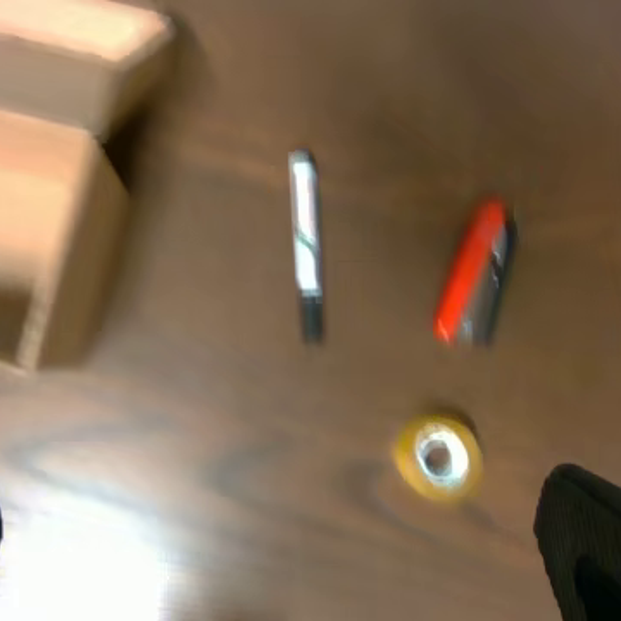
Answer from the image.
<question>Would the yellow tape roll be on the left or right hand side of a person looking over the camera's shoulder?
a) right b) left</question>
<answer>a)</answer>
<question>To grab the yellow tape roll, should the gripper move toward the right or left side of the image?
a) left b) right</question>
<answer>b)</answer>
